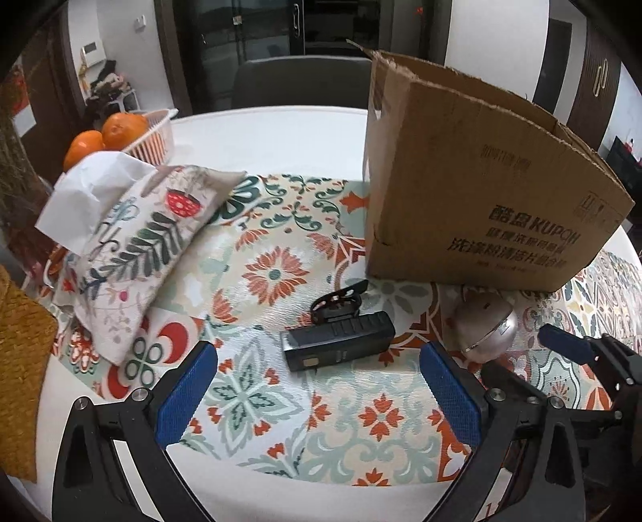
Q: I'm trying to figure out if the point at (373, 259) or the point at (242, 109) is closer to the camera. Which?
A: The point at (373, 259)
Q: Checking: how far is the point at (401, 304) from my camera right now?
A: 18.3 cm
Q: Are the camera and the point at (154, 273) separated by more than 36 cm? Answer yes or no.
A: No
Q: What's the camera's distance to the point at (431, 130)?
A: 8.8 cm
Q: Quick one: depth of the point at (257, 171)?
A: 29.1 cm
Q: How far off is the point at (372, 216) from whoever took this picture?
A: 17.2 cm
